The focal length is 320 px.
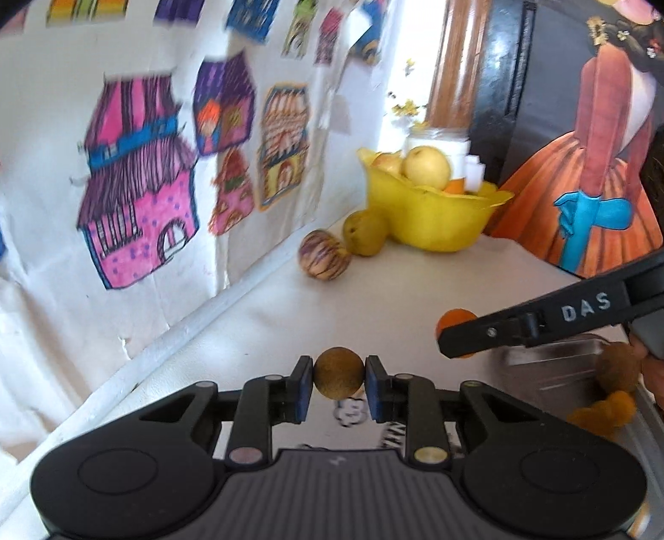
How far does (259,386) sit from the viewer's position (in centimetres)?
9.3

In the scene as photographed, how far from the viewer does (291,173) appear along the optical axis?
27.4cm

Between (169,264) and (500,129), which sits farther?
(500,129)

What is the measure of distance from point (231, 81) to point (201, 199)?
78 mm

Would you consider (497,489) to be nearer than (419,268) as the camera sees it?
Yes

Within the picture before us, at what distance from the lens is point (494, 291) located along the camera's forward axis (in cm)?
35.1

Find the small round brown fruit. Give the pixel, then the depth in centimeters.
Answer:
(338,373), 13.1 centimeters

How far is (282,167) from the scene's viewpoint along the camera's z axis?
25.7 cm

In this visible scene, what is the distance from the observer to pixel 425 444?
6.1 cm

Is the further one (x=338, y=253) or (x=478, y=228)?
(x=478, y=228)

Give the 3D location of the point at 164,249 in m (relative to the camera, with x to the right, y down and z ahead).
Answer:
(-0.099, -0.013, 0.167)

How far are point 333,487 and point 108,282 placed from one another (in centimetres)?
15.0

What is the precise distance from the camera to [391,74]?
0.412 meters

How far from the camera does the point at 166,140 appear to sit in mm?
142

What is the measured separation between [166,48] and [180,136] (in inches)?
2.08

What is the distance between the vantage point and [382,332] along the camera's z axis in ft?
0.875

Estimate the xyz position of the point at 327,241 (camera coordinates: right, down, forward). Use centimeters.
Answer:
(-0.5, -2.7, 30.2)

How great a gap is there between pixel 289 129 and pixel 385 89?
247 mm
